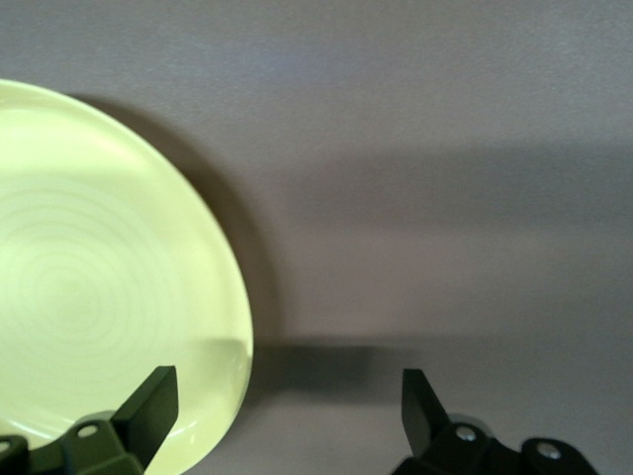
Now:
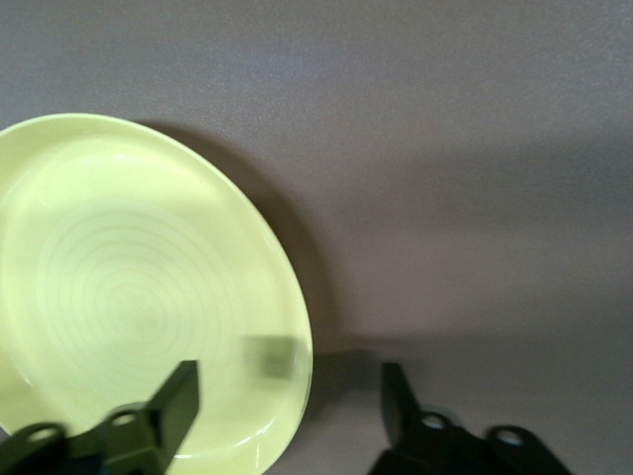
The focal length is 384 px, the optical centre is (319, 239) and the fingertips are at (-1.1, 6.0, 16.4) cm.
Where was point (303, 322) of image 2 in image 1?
[244, 311]
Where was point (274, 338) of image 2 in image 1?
[214, 327]
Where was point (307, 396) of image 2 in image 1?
[244, 386]
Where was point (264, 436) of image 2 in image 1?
[198, 429]
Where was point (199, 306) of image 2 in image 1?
[136, 291]
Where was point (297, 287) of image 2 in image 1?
[238, 274]
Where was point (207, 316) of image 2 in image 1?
[144, 302]
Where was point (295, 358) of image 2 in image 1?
[234, 347]
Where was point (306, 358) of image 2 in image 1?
[245, 348]
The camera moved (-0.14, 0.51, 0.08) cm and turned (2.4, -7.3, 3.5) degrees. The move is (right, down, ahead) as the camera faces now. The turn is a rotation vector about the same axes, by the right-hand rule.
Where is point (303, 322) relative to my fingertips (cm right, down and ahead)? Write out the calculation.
Same point in image 1: (244, 311)
Lens distortion: small, but the shift is too small to rely on once the turn is undone
Depth ≈ 15.3 cm
Right of the camera = (x − centre x) × depth ÷ focal length = (303 − 319) × 15.3 ÷ 384 = -0.6 cm
Down from the camera = (y − centre y) × depth ÷ focal length = (322 − 239) × 15.3 ÷ 384 = 3.3 cm
Offset = (right, down, depth) − fingertips = (-0.6, 3.3, 15.3) − (-1.1, 6.0, 16.4) = (0.5, -2.7, -1.1) cm
Would the fingertips close on that exact spot? no
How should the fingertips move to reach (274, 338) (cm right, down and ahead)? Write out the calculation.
Same point in image 1: (214, 327)
Lens distortion: small
With the camera's turn undone = (214, 327) rotated by (-2.4, 7.3, -3.5) degrees = (270, 346)
Disparity in y = 346 − 338 = 8 px, too small to triangulate
Depth ≈ 16.5 cm
Right of the camera = (x − centre x) × depth ÷ focal length = (274 − 319) × 16.5 ÷ 384 = -1.9 cm
Down from the camera = (y − centre y) × depth ÷ focal length = (338 − 239) × 16.5 ÷ 384 = 4.3 cm
Offset = (right, down, depth) − fingertips = (-1.9, 4.3, 16.5) − (-1.1, 6.0, 16.4) = (-0.8, -1.7, 0.1) cm
Would the fingertips close on that exact spot? maybe
